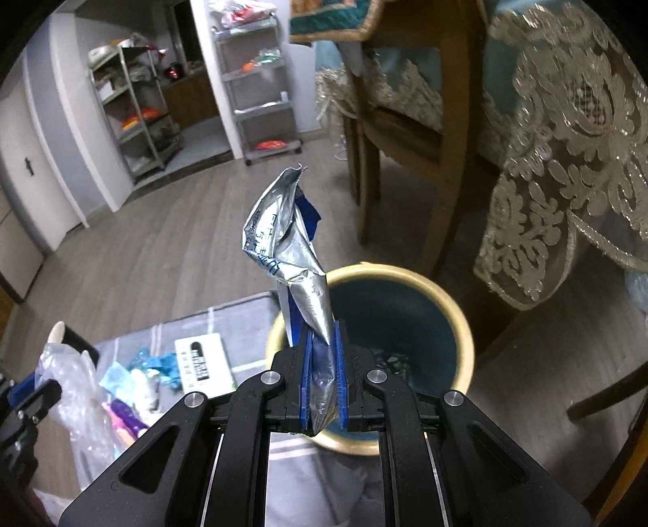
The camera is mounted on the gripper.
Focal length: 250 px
Compare the spot at pixel [527, 363] with the spot at pixel [317, 355]: which one is closer to the camera? Tell me briefly.
=> Going with the spot at pixel [317, 355].
What depth does the camera see the spot at pixel [354, 181] at, in cm? Tell me briefly.
=> Maybe 86.5 cm.
Please report the distance between the lens and the spot at pixel [171, 122]. (Unit: cm) Answer in a sentence.
=> That's 180.9 cm.
From where this photo was taken, how far away is the spot at pixel [200, 113], in cm? Answer in a sentence.
=> Its depth is about 251.2 cm.
i need the depth for the spot at pixel [497, 247]
(Unit: cm) Tell me briefly.
=> Close to 23.1 cm.
the depth at the spot at pixel [477, 402], in cm? Tell me briefly.
=> Approximately 41.4 cm.
Please determine how far apart the spot at pixel [477, 402] and the spot at pixel [317, 355] are. (Unit: cm) Answer in a sentence.
=> That's roughly 52.6 cm.
